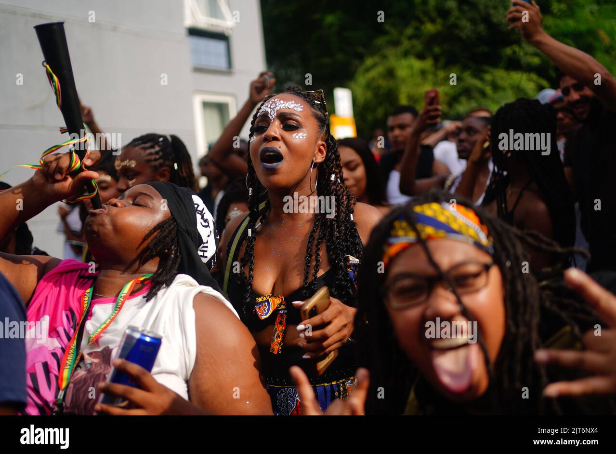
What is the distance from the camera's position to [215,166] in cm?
619

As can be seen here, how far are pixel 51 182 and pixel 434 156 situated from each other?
4.81 metres

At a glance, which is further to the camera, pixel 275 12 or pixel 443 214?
pixel 275 12

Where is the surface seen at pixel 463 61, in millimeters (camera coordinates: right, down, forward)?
(5045, -5372, 18403)

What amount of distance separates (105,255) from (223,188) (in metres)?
3.64

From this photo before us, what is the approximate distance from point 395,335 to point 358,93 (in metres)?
18.0

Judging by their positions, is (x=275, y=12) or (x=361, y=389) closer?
(x=361, y=389)

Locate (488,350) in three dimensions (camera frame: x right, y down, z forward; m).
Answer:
(0.49, 0.34, 1.55)

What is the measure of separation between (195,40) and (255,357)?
9.93 metres

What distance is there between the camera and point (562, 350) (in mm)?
1405

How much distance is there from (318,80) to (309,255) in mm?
21504

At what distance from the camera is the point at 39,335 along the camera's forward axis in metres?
2.32

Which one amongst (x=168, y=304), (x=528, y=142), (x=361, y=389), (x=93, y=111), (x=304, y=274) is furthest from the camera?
(x=93, y=111)

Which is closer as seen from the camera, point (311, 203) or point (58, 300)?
point (58, 300)

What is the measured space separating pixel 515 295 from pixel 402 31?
20248mm

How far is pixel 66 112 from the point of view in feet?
8.53

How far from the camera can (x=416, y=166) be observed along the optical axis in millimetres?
6162

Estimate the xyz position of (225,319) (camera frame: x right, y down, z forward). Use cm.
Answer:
(-33, 37, 227)

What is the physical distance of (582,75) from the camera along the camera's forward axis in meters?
3.41

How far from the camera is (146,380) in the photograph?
1.78m

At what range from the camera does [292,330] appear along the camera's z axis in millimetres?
2603

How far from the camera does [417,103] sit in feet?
59.9

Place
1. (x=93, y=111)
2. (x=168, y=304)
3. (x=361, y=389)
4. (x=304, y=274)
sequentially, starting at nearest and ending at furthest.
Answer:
(x=361, y=389) → (x=168, y=304) → (x=304, y=274) → (x=93, y=111)
